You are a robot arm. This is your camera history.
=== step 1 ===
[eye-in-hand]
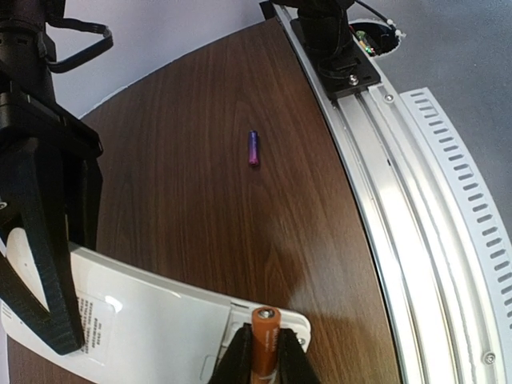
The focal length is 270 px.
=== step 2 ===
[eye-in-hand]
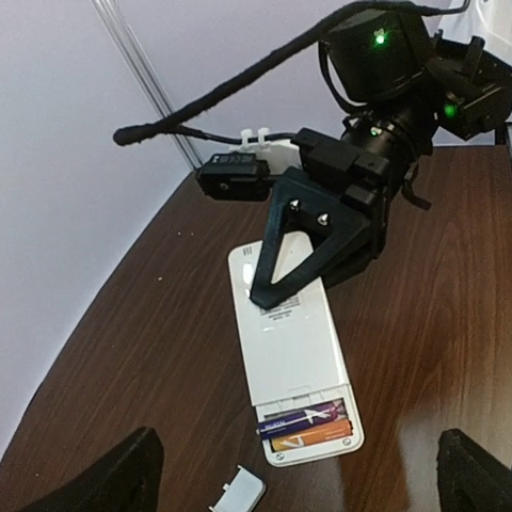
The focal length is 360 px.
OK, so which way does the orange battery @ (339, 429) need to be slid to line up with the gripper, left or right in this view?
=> left
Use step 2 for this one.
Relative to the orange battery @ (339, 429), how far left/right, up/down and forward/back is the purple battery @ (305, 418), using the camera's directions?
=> left by 1.8 cm, up by 0.5 cm, forward by 0.5 cm
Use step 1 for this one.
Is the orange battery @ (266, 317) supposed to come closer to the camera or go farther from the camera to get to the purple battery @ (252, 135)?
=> farther
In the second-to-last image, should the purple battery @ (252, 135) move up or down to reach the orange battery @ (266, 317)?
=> down
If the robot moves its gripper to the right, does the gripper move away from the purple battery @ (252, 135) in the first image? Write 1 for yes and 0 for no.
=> 1
